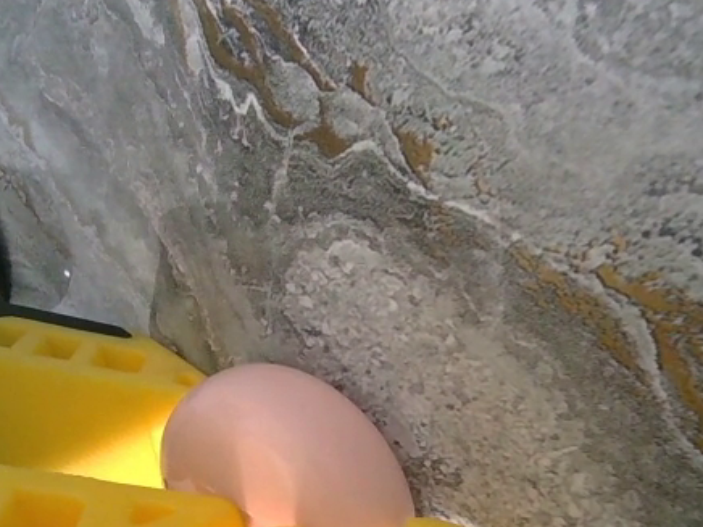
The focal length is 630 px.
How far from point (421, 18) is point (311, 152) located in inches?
1.02

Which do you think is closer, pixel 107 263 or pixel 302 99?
pixel 302 99

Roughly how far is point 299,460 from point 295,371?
0.018 metres

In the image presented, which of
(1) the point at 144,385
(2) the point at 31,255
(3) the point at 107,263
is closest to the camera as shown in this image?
(1) the point at 144,385

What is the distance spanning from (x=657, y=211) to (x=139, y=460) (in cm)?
10.2

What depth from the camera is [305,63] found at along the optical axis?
3.56 inches

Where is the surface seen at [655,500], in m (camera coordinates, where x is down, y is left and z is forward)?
(0.028, -0.036, 0.073)

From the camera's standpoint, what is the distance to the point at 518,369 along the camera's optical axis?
3.19 inches

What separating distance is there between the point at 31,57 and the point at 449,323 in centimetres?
11.4

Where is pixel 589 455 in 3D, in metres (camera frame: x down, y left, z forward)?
(0.024, -0.030, 0.077)

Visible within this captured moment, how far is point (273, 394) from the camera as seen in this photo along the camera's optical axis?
99 millimetres

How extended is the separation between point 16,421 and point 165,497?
4.3cm

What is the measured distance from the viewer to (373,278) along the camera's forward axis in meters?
0.093

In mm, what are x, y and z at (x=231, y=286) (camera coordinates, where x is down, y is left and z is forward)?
(4, 22, 117)

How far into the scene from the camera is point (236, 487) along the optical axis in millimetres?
98

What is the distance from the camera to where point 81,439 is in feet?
0.392

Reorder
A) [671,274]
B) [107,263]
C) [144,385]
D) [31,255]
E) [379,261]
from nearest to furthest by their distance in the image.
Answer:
[671,274] < [379,261] < [144,385] < [107,263] < [31,255]

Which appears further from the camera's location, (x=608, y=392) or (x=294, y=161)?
(x=294, y=161)

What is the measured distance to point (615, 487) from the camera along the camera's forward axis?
0.250ft

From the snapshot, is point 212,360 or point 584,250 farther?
point 212,360

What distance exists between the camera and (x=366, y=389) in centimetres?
10.1

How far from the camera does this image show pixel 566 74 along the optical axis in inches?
2.66

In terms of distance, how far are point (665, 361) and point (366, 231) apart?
43 millimetres
